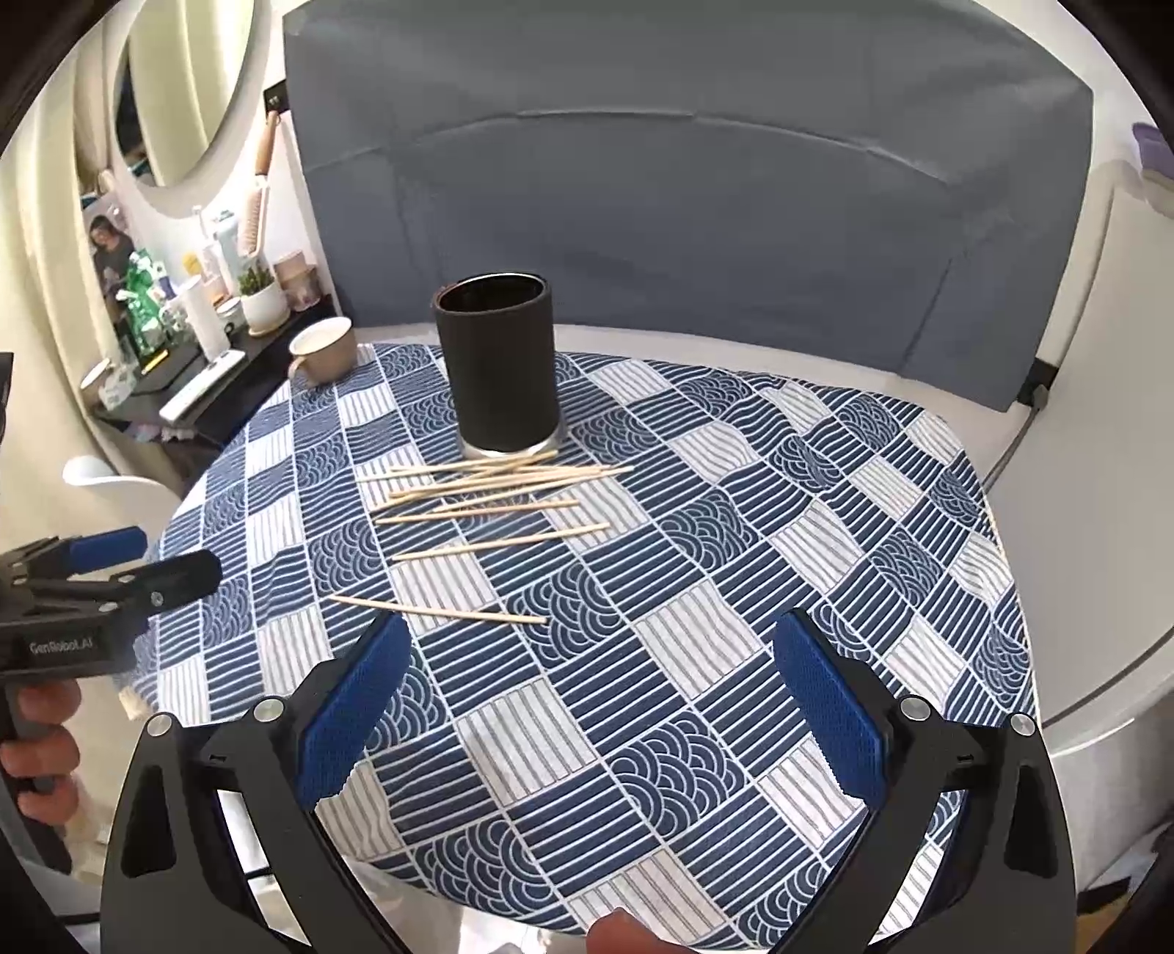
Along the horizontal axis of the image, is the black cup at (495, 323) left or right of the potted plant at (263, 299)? right
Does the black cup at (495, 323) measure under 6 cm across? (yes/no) no
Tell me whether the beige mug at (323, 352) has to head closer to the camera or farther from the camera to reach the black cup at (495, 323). closer
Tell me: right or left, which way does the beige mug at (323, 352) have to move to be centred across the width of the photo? right
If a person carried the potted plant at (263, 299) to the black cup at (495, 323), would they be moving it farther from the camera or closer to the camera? closer
